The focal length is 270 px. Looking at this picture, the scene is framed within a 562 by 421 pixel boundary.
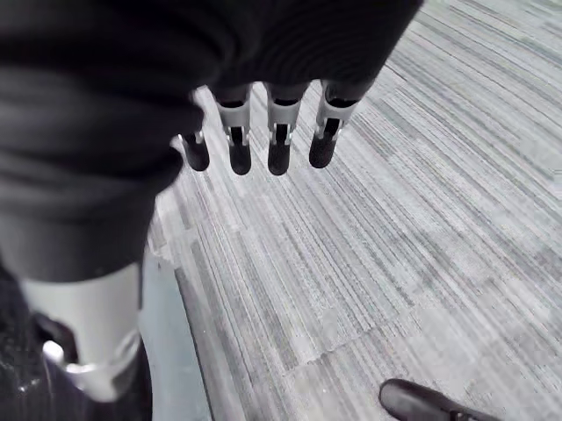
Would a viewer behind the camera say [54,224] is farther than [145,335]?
No

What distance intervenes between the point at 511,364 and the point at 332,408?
27.1cm

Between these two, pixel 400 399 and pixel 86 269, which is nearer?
pixel 86 269

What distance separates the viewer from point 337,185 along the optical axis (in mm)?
599

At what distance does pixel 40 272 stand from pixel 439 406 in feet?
1.564

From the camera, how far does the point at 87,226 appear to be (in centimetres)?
6.5

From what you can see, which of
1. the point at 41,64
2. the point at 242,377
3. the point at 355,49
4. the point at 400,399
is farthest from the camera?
the point at 242,377

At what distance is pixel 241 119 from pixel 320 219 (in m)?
0.452

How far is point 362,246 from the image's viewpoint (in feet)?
1.732

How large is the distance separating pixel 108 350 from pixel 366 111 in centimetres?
68.1

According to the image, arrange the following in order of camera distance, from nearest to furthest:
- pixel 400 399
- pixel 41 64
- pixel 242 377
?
pixel 41 64, pixel 400 399, pixel 242 377

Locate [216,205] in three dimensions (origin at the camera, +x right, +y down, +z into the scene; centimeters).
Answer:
(-15.0, -5.4, 70.8)

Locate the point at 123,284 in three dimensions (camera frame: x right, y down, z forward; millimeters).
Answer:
(-48, 18, 87)

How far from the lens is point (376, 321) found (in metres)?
0.472

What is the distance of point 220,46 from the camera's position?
0.193 feet

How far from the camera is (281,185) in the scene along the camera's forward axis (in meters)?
0.661

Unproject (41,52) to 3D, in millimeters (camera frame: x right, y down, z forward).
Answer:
(-38, -28, 44)

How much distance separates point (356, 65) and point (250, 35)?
3.2 centimetres

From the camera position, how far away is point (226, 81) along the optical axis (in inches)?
3.06

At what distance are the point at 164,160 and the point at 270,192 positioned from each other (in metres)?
0.599

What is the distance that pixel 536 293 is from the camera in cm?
41.0

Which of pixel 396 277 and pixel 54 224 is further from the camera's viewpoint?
pixel 396 277

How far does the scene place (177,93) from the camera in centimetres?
6.1
